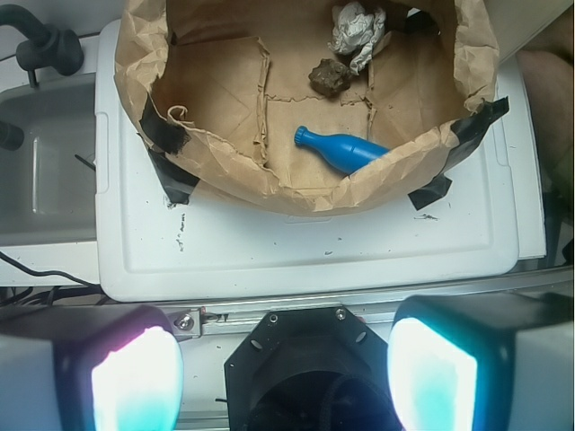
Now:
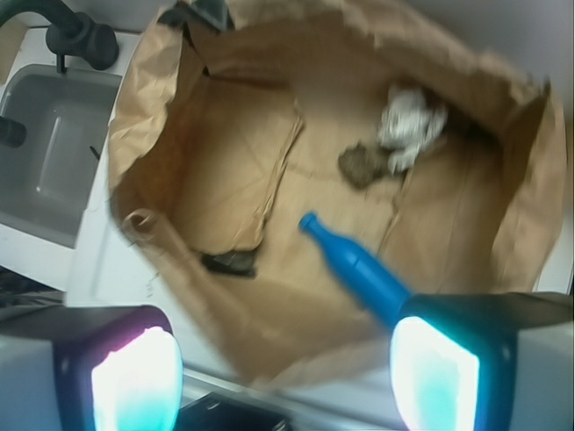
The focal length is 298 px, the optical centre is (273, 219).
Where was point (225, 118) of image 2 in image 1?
[202, 75]
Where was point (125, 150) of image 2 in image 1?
[143, 74]
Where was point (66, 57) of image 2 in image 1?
[37, 71]
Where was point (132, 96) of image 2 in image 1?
[133, 38]
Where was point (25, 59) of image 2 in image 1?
out of view
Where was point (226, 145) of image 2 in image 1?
[210, 96]
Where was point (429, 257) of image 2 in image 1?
[410, 135]
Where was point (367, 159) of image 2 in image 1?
[333, 66]
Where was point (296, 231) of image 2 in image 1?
[293, 148]
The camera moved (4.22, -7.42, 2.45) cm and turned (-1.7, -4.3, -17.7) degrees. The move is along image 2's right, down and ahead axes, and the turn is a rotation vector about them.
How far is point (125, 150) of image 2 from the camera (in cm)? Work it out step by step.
In image 1: (143, 74)
Lens distortion: too large to triangulate
Estimated depth ~ 14.8 cm
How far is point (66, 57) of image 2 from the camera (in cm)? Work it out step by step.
In image 1: (37, 71)
Lens distortion: too large to triangulate
Estimated depth ~ 31.3 cm
